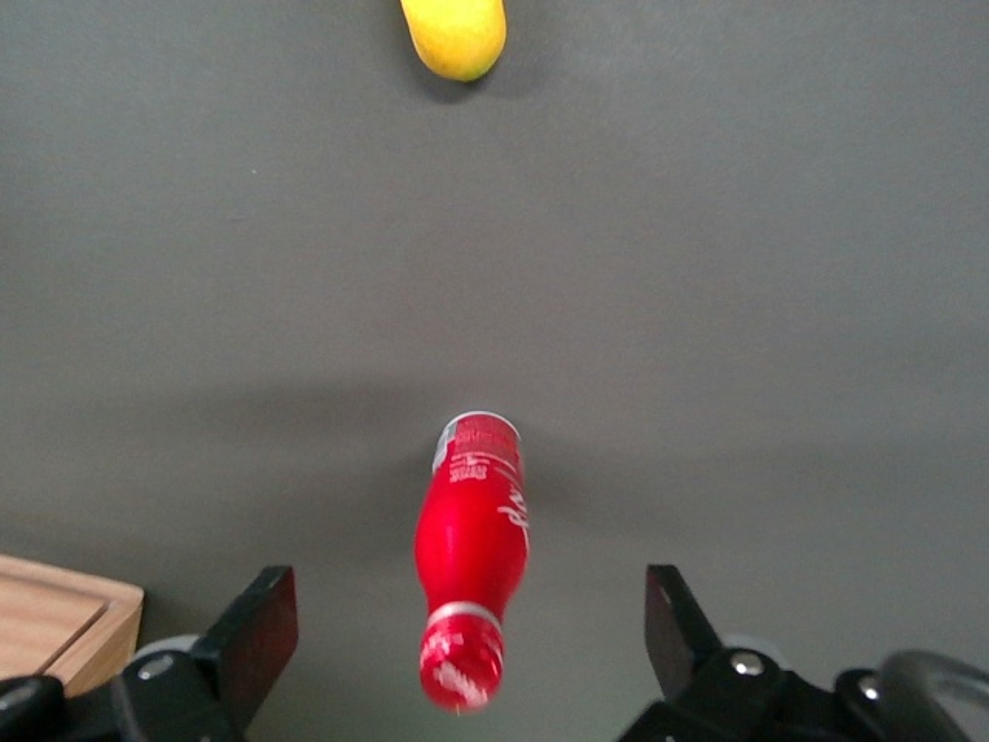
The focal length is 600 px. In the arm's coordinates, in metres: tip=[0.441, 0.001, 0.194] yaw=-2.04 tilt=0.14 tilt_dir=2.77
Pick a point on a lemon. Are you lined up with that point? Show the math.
Lemon: pixel (453, 33)
Spot straight below the gripper: (480, 374)
Gap right in the picture ~ -0.005 m
Gap up in the picture ~ 0.170 m
Picture right, in the arm's axes = (cos(yaw), sin(yaw)) = (cos(-2.04), sin(-2.04)) = (-0.452, -0.892)
Picture up, in the arm's axes = (-sin(yaw), cos(yaw)) = (0.892, -0.452)
Move = gap right * picture right + gap up * picture up = -0.005 * (-0.452, -0.892) + 0.170 * (0.892, -0.452) = (0.154, -0.072) m
Target = tip + move = (0.441, 0.001) + (0.154, -0.072) = (0.595, -0.071) m
Distance to move = sqrt(0.154**2 + (-0.072)**2) = 0.170 m
Lined up (within 0.02 m)? 0.170 >= 0.02, so no
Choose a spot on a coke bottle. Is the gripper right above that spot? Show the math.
Coke bottle: pixel (472, 558)
Spot straight below the gripper: (480, 374)
Gap right in the picture ~ -0.001 m
Gap up in the picture ~ -0.027 m
Picture right, in the arm's axes = (cos(yaw), sin(yaw)) = (cos(-2.04), sin(-2.04)) = (-0.452, -0.892)
Picture up, in the arm's axes = (-sin(yaw), cos(yaw)) = (0.892, -0.452)
Move = gap right * picture right + gap up * picture up = -0.001 * (-0.452, -0.892) + (-0.027) * (0.892, -0.452) = (-0.024, 0.013) m
Target = tip + move = (0.441, 0.001) + (-0.024, 0.013) = (0.417, 0.014) m
Distance to move = sqrt((-0.024)**2 + 0.013**2) = 0.027 m
Lined up (within 0.02 m)? 0.027 >= 0.02, so no
